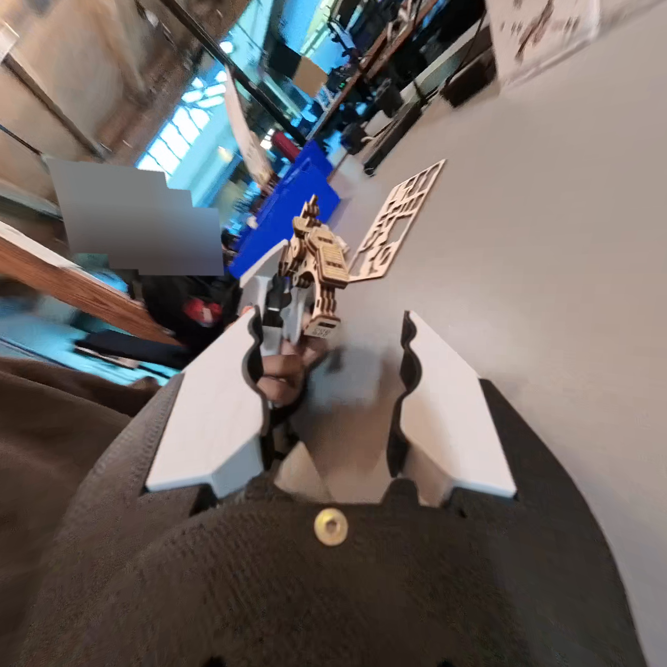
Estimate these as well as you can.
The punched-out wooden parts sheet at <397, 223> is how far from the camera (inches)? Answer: 13.3 inches
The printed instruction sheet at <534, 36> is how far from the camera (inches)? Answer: 10.3 inches
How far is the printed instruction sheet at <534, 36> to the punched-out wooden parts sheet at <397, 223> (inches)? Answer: 7.8 inches
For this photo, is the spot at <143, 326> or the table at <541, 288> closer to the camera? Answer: the table at <541, 288>
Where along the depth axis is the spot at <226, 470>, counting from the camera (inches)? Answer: 2.5 inches
